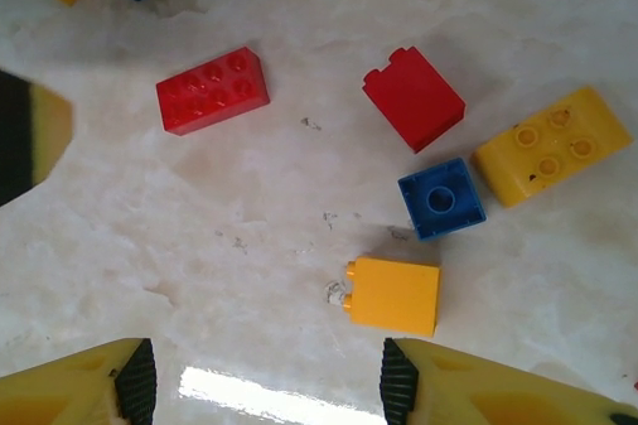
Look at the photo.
Q1. To stop the red lego @ <407, 91> from being pushed sideways into the yellow lego @ <566, 138>, which side of the red lego @ <407, 91> should a stopper go on, right or left, as the camera sees it?
A1. Right

Q2. Which way should I slide the picture under the crop box to centre the blue brick @ <444, 204>, right or left?
A2. Left

Q3. Quick one, camera's view: which side of the yellow lego @ <566, 138> is closer to the gripper, right or left?
A3. Left

Q4. Which image direction, right or left, takes a centred tool toward the blue brick @ <444, 204>?
A4. Right

